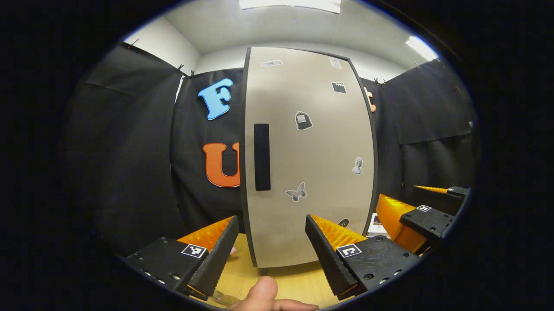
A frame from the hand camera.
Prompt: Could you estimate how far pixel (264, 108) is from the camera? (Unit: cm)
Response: 31.0 cm

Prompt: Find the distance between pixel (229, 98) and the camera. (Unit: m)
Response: 0.875 m

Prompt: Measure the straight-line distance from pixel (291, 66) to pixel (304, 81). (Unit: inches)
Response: 2.8 in

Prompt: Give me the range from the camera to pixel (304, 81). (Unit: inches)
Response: 12.9 in

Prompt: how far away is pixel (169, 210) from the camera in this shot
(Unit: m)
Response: 0.693 m

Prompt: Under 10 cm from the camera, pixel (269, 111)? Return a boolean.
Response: False

